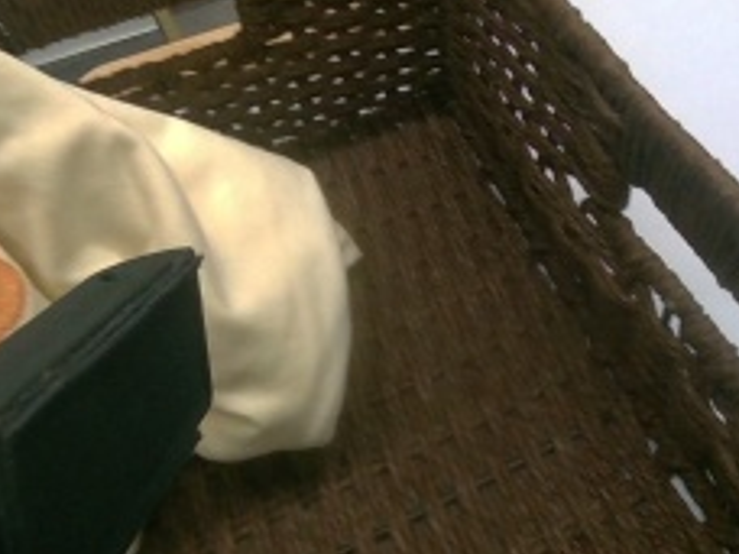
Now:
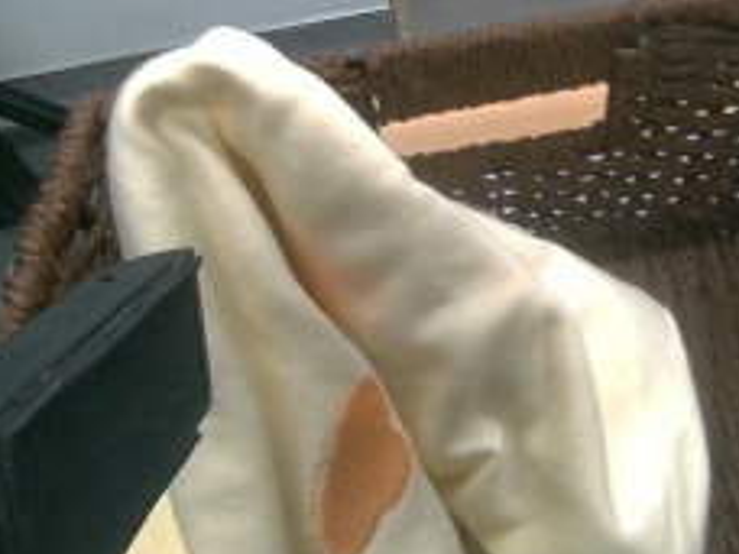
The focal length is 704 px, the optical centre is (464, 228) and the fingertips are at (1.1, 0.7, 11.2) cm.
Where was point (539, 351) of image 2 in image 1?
[126, 175]
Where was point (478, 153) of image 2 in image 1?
[132, 75]
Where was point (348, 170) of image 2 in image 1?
out of view
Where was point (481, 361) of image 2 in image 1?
[61, 183]
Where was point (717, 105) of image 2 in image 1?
[340, 2]
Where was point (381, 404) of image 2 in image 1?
out of view
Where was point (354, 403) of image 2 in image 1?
out of view
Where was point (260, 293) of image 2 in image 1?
out of view
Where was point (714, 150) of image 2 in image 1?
[358, 47]
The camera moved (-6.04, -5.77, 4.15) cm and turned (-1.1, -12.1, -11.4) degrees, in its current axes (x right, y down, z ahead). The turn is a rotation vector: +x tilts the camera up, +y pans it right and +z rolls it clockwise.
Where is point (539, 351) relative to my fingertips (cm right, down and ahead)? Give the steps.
Same point in image 1: (126, 175)
Lens distortion: small
With the camera's turn undone = (126, 175) rotated by (1.1, 12.1, 11.4) degrees = (310, 118)
Parallax in y = 118 - 351 = -233 px
Pixels from centre = 118 - 228 = -110 px
Depth = (focal length * move down - pixels from centre * move ahead) / parallax = (704 * (-5.77) - (-110) * 4.15) / (-233) = (-4062.08 - (-456.5)) / (-233) = -3605.58 / (-233) = 15.5 cm
Right of the camera = (x - centre x) * depth / focal length = (539 - 464) * 15.5 / 704 = 1.7 cm
Down from the camera = (y - centre y) * depth / focal length = (351 - 228) * 15.5 / 704 = 2.7 cm
From the fingertips = (right, down, depth) - fingertips = (1.7, 2.7, 15.5) - (1.1, 0.7, 11.2) = (0.6, 2.0, 4.3) cm
Would closing now pinch that exact spot? no
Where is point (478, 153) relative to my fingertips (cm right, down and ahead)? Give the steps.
Same point in image 1: (132, 75)
Lens distortion: small
With the camera's turn undone = (132, 75) rotated by (1.1, 12.1, 11.4) degrees = (332, 27)
Parallax in x = 332 - 478 = -146 px
Pixels from centre = 332 - 464 = -132 px
Depth = (focal length * move right - pixels from centre * move ahead) / parallax = (704 * (-6.04) - (-132) * 4.15) / (-146) = (-4252.16 - (-547.8)) / (-146) = -3704.36 / (-146) = 25.4 cm
Right of the camera = (x - centre x) * depth / focal length = (478 - 464) * 25.4 / 704 = 0.5 cm
Down from the camera = (y - centre y) * depth / focal length = (153 - 228) * 25.4 / 704 = -2.7 cm
From the fingertips = (right, down, depth) - fingertips = (0.5, -2.7, 25.4) - (1.1, 0.7, 11.2) = (-0.6, -3.4, 14.2) cm
Would closing now pinch that exact spot? no
